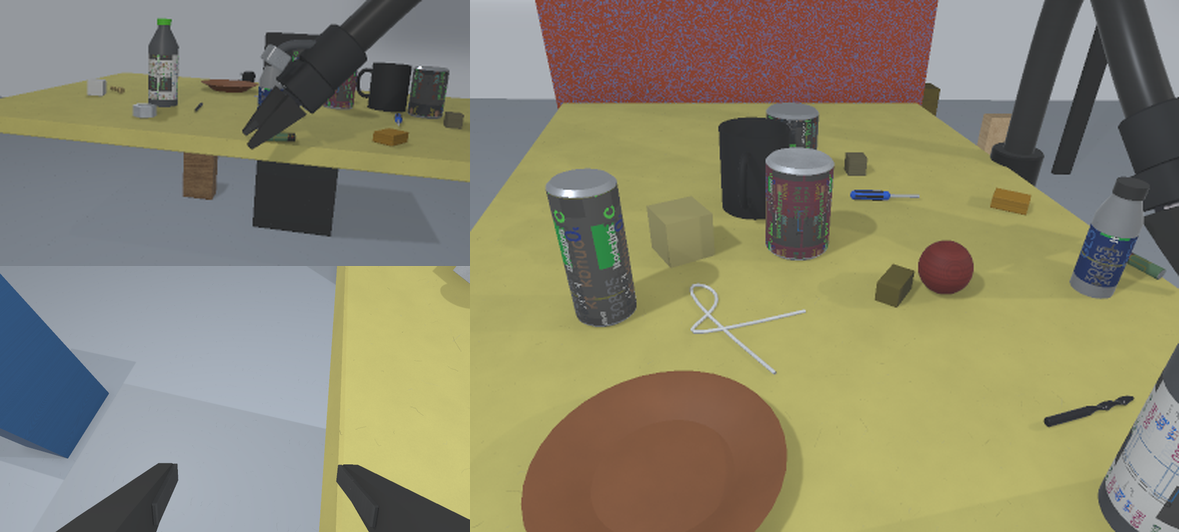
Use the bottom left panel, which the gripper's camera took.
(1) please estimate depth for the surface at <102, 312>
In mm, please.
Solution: It's 1606 mm away.
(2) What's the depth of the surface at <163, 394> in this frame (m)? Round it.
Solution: 1.26 m, roughly.
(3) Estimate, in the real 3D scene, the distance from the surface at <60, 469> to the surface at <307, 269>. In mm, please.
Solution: Approximately 2070 mm.
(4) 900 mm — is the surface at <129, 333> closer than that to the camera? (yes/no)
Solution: no
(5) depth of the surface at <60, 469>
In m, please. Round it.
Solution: The surface at <60, 469> sits about 1.06 m away.
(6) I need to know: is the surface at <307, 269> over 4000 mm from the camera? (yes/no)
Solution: no
